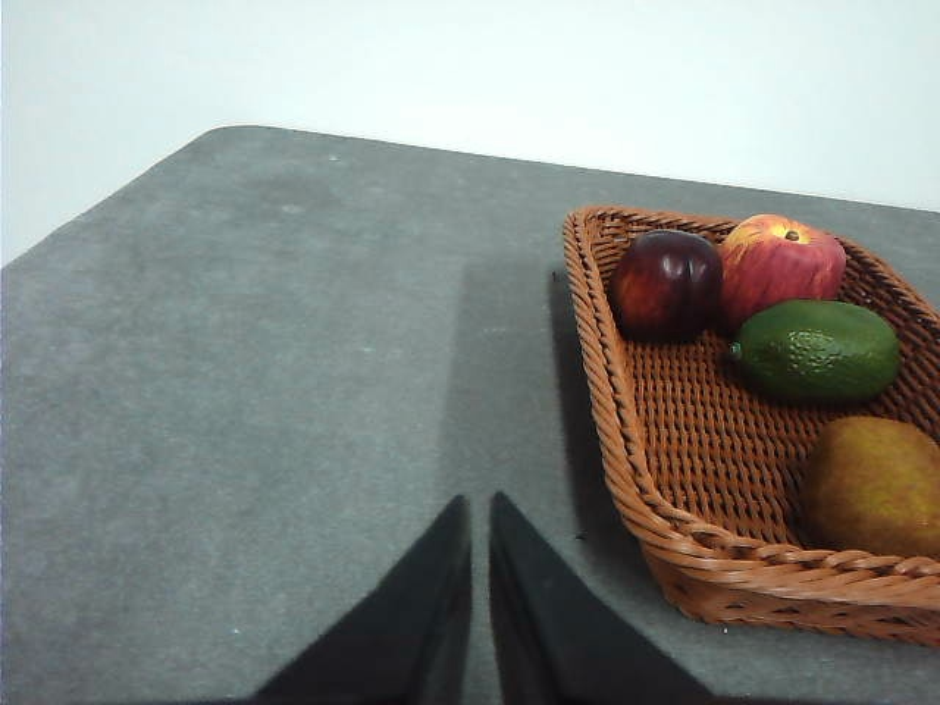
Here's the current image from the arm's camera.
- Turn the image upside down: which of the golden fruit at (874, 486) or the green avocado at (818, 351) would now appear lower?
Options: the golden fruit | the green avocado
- the green avocado
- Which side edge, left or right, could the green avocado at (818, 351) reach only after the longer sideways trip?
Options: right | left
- left
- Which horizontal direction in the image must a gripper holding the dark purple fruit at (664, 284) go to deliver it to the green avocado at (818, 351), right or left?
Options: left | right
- right
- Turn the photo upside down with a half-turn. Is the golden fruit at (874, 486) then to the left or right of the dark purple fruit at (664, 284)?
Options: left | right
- left
